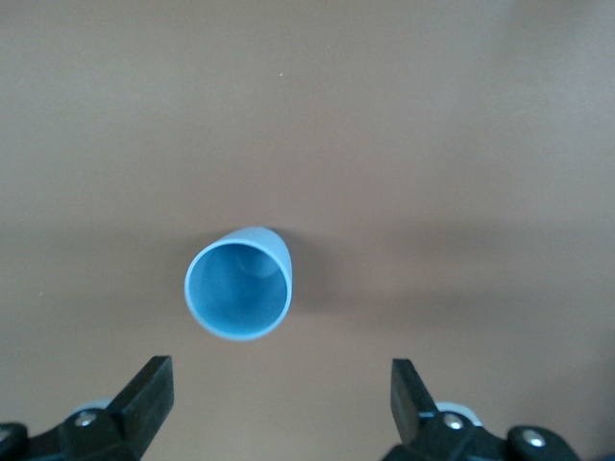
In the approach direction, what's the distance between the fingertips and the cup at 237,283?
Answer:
19.6 cm
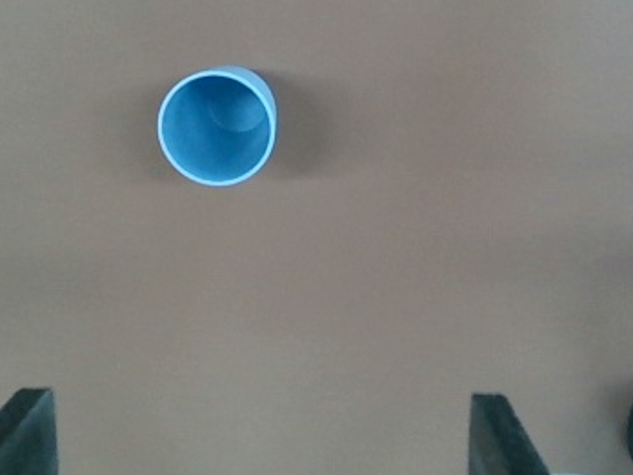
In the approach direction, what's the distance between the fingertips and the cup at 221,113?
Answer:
42.2 cm
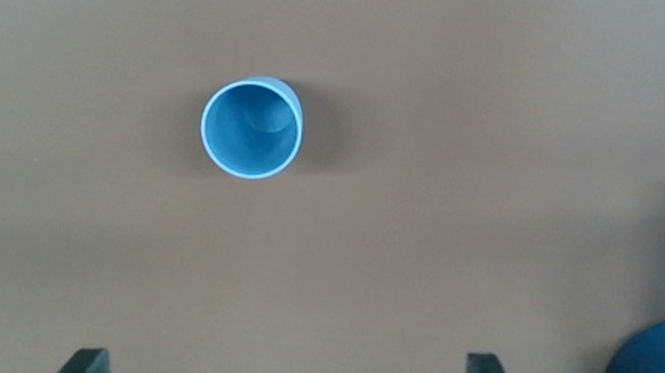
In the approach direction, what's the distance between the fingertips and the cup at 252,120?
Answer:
42.3 cm
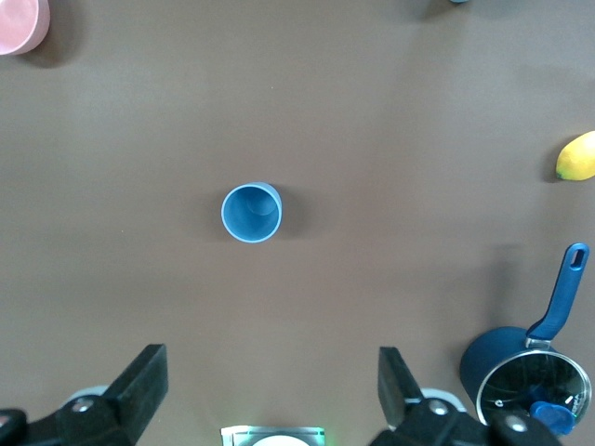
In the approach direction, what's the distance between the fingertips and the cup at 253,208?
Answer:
42.3 cm
